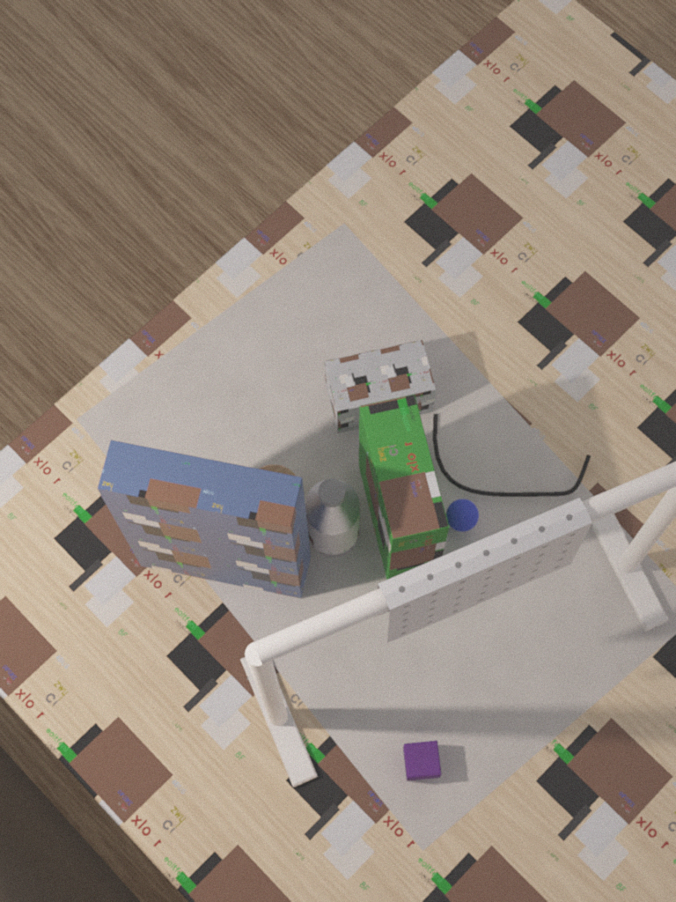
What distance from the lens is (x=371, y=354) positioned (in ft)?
5.634

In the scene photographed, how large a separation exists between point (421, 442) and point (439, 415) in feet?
0.784

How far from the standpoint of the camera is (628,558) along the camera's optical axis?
5.397 feet

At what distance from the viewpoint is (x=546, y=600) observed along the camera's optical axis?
169.6 cm

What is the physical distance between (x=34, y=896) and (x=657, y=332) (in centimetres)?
101.1

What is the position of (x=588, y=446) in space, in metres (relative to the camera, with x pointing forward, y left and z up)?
(1.759, -0.312, 0.006)

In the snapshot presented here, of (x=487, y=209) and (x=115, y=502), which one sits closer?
(x=115, y=502)

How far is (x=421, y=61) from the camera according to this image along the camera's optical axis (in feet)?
9.662

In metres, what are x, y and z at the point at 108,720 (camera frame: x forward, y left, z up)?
(1.654, 0.268, -0.316)

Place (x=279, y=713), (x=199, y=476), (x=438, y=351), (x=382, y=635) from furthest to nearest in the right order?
(x=438, y=351) → (x=382, y=635) → (x=279, y=713) → (x=199, y=476)

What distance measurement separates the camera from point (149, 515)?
1.476 metres

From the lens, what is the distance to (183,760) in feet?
5.377

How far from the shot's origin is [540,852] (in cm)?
160.2

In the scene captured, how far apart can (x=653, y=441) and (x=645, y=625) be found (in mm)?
237

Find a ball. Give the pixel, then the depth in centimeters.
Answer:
[462, 514], 169.1 centimeters

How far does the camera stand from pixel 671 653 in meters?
1.674

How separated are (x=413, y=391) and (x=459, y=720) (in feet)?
1.287

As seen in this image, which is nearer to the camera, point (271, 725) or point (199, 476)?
point (199, 476)
